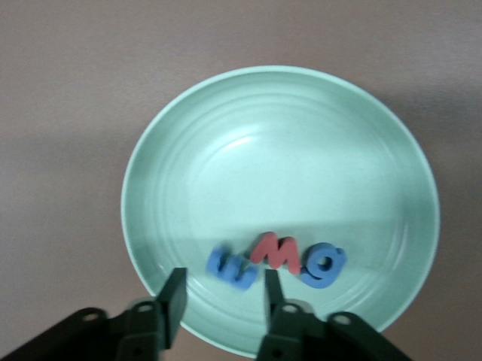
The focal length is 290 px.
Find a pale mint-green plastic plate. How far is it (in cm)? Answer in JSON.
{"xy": [279, 189], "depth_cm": 20.1}
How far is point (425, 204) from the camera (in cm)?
16.8
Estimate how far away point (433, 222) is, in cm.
16.7
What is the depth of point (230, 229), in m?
0.214
